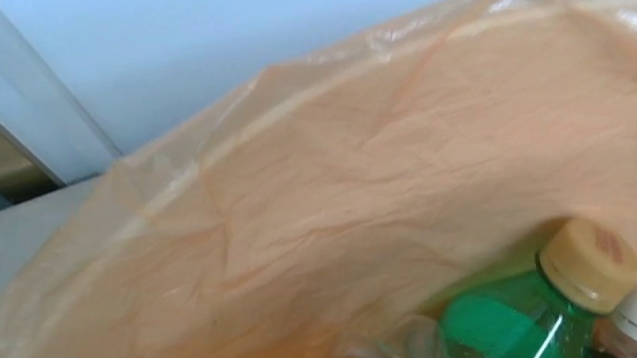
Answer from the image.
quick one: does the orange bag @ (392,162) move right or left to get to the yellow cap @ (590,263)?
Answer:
Right
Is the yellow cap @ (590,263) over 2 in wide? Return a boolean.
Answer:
False
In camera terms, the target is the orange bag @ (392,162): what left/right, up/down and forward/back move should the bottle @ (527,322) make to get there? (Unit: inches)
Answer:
1.8 in left / 1.9 in up / 1.7 in back
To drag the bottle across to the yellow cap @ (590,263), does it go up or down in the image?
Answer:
Up
